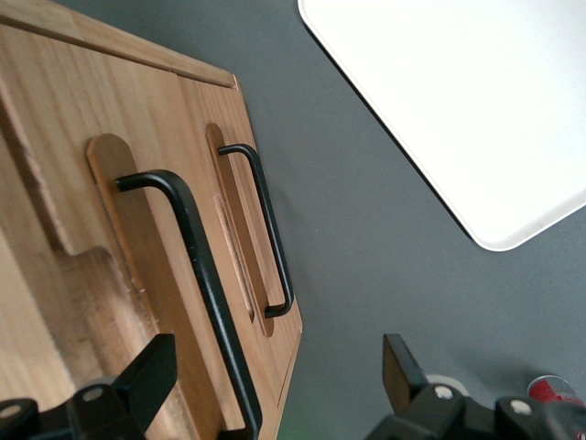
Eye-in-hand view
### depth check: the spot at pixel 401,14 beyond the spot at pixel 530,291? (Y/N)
N.

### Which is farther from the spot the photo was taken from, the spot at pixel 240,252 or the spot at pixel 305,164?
The spot at pixel 305,164.

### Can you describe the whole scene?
A wooden cabinet with black bar handles stands on a plain grey surface, seen at a tilt. A white tray with rounded corners is at the upper right. Black gripper parts show along the bottom edge, with a small red and silvery object partly in view at the lower right.

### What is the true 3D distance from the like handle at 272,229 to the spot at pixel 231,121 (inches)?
4.9 in.

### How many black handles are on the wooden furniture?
Two handles.

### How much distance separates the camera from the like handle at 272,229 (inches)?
12.7 in.

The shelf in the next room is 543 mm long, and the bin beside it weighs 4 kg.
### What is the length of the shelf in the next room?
The shelf in the next room is 543 mm long.

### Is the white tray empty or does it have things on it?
The part of the white tray that's in view is empty.

